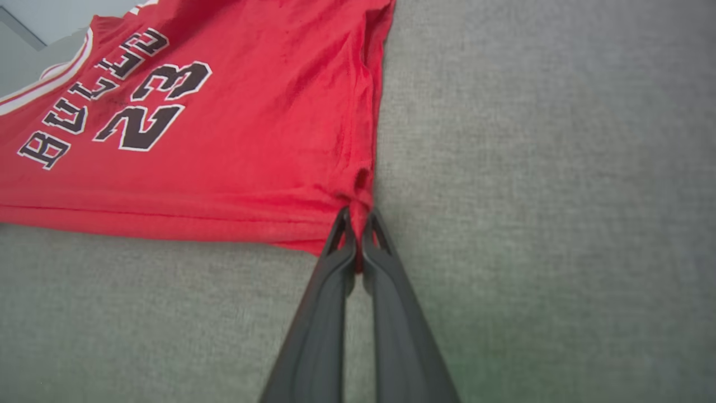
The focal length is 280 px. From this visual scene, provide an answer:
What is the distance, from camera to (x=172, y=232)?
15.0 centimetres

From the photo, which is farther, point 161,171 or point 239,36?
point 239,36

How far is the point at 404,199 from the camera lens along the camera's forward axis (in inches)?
5.22

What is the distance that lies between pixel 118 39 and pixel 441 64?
0.306 metres

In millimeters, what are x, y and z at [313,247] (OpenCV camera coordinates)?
(-20, 23, 129)

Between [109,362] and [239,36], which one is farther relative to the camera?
[239,36]

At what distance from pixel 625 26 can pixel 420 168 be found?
168 millimetres

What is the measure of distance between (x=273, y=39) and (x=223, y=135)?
0.096 m

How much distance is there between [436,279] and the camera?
0.115m

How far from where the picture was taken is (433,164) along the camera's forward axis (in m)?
0.137

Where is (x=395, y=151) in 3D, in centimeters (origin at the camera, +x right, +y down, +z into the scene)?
(2.0, -2.5, 14.5)

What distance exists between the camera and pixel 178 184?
162mm

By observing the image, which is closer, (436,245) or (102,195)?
(436,245)

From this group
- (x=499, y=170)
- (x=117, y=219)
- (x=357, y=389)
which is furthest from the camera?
(x=117, y=219)

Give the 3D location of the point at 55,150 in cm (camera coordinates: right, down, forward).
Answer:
(-24.3, -3.9, 20.8)

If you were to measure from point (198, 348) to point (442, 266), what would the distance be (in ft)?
0.386

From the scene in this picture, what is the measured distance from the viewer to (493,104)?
0.484 ft

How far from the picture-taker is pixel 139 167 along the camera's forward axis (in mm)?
176

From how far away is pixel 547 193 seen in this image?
12.1cm

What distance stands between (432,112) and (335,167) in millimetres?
62

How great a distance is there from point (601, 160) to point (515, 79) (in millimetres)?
63

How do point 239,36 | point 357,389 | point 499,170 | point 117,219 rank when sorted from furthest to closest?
point 239,36
point 117,219
point 499,170
point 357,389

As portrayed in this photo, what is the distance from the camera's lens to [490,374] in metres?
0.099
